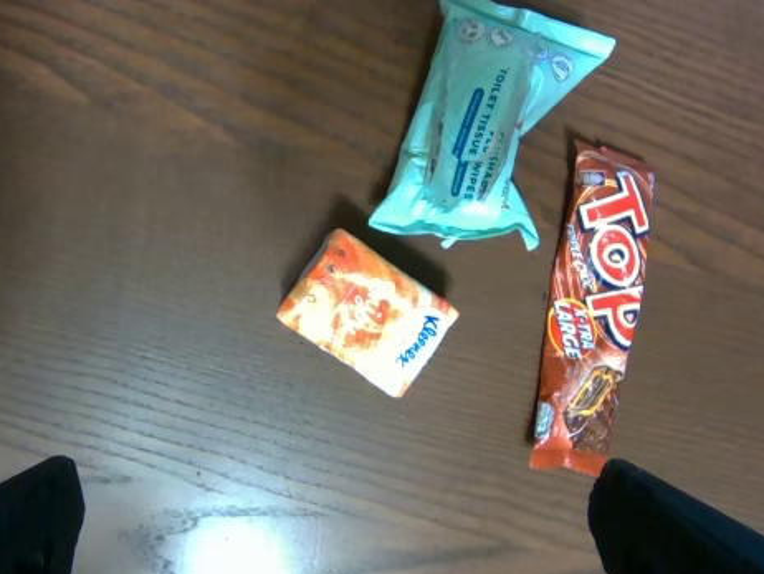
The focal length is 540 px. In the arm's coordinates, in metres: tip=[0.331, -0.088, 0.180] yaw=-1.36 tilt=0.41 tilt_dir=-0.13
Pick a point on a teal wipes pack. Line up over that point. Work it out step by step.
Teal wipes pack: pixel (515, 58)
Where the gripper would land: (279, 338)
Gap right in the picture ≈ 0.103 m
Gap up in the picture ≈ 0.134 m
Picture right, in the arm's axes = (cos(yaw), sin(yaw)) = (cos(-1.36), sin(-1.36)) = (0.209, -0.978)
Picture up, in the arm's axes = (-sin(yaw), cos(yaw)) = (0.978, 0.209)
Move = gap right × picture right + gap up × picture up = 0.103 × (0.209, -0.978) + 0.134 × (0.978, 0.209) = (0.153, -0.073) m
New position = tip + move = (0.331, -0.088) + (0.153, -0.073) = (0.484, -0.161) m
Length of the move = √(0.153² + (-0.073)²) = 0.170 m
Lined up before moving (within 0.02 m)? 0.170 ≥ 0.02, so no
